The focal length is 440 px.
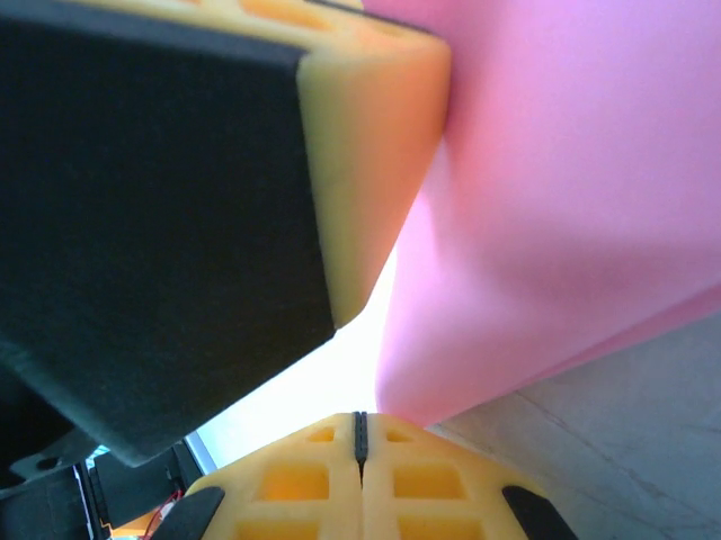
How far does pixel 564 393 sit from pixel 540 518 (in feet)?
0.060

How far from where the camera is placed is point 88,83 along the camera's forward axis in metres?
0.028

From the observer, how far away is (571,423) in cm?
6.5

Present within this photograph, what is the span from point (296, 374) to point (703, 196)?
122mm

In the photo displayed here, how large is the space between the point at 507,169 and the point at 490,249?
1.3 cm

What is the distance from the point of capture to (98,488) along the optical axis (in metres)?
0.354

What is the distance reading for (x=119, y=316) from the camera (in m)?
0.040

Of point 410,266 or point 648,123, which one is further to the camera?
point 410,266

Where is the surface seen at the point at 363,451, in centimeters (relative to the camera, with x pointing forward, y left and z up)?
(7.2, -0.1, -3.0)

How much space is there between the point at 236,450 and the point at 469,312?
7.90 inches

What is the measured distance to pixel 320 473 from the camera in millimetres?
69

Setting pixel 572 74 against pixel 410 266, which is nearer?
pixel 572 74

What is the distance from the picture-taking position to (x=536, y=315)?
0.066 metres

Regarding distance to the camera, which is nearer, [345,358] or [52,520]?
[345,358]

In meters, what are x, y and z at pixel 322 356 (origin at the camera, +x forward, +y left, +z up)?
(0.127, 0.009, -0.024)

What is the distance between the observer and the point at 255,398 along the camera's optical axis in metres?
0.190

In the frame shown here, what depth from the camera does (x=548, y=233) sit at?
0.203ft

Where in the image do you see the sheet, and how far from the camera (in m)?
(563, 203), 0.059 m
